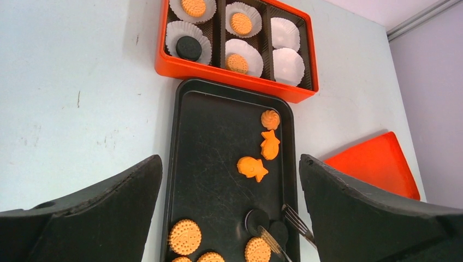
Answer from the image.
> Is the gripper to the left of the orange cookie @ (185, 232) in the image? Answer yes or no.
No
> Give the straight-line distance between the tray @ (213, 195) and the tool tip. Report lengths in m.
0.256 m.
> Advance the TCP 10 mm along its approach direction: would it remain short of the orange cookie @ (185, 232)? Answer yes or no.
Yes
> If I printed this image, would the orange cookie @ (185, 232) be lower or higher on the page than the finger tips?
Lower.
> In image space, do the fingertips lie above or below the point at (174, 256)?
Above.
